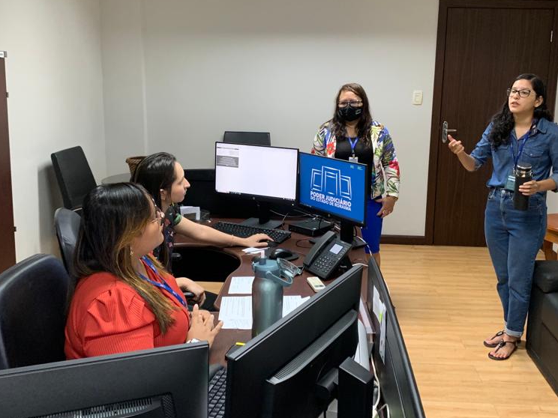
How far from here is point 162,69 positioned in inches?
193

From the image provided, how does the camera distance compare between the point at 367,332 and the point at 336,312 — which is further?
the point at 367,332

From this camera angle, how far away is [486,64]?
476cm

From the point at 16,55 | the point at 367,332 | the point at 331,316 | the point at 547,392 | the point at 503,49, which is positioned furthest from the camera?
the point at 503,49

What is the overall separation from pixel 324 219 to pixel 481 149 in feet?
3.30

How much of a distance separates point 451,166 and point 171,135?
251 cm

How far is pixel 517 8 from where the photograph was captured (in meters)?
4.65

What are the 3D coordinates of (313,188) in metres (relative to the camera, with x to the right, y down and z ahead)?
(0.17, -0.10, 2.71)

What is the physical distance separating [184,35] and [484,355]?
346 cm

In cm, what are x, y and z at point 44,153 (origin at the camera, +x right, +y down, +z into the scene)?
(-159, -38, 387)

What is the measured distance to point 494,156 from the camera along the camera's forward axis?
120 inches

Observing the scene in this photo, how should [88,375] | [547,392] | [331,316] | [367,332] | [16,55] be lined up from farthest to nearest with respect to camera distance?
[16,55] > [547,392] > [367,332] > [331,316] > [88,375]

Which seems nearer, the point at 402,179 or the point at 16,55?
the point at 16,55

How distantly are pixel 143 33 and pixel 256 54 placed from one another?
98 centimetres

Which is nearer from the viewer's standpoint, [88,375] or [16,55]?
[88,375]

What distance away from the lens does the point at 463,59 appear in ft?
15.6

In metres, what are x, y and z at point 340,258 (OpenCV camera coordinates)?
(0.25, 0.20, 2.28)

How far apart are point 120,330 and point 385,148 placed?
7.42 feet

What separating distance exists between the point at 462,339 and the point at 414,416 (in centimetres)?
267

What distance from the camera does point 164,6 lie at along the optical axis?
4780 mm

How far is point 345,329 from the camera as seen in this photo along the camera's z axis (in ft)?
3.87

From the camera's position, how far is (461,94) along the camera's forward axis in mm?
4827

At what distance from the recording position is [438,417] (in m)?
2.63
